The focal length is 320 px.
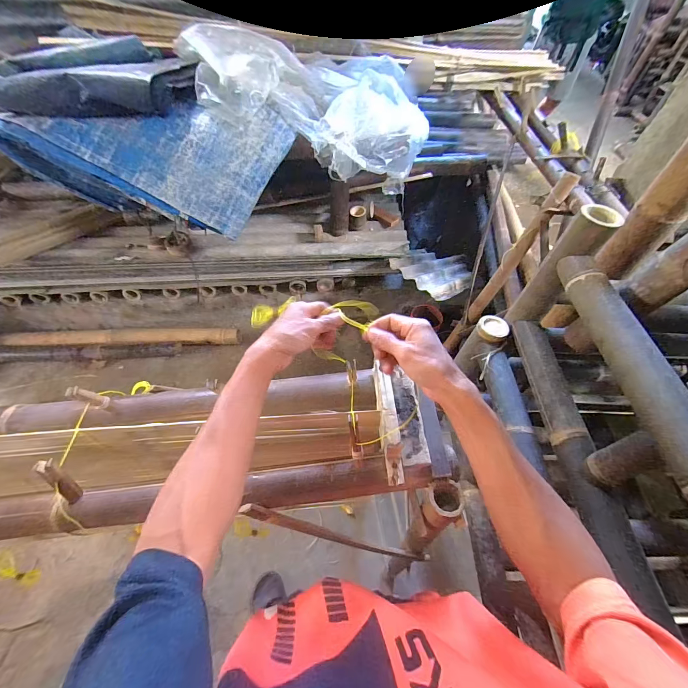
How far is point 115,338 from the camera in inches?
59.53

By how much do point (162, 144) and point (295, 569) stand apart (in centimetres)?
141.5

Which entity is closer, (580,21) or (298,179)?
(298,179)

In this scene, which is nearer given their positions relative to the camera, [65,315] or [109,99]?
[109,99]

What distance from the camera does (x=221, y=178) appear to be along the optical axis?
3.243 feet

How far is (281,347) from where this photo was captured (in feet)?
1.168

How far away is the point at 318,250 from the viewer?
132.0 cm

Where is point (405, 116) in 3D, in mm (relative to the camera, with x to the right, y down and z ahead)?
(206, -764, 1090)

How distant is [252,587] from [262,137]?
55.64 inches

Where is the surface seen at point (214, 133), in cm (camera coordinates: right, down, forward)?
(-38.7, -62.9, 96.8)

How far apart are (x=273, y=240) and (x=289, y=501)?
1095mm

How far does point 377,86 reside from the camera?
107.9cm

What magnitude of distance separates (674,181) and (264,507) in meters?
0.918

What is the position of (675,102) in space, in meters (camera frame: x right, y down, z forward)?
(0.848, -0.618, 0.829)

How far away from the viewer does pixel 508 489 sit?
302 mm

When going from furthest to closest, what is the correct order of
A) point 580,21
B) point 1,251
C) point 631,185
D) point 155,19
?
point 580,21 → point 155,19 → point 1,251 → point 631,185

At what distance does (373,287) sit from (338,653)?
4.241ft

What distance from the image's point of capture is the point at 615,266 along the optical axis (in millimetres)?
745

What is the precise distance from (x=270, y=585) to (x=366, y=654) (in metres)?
0.900

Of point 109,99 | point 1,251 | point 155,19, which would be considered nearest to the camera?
point 109,99

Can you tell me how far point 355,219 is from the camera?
133.7cm

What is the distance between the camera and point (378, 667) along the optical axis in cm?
28.7

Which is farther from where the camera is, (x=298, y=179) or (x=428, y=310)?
(x=428, y=310)
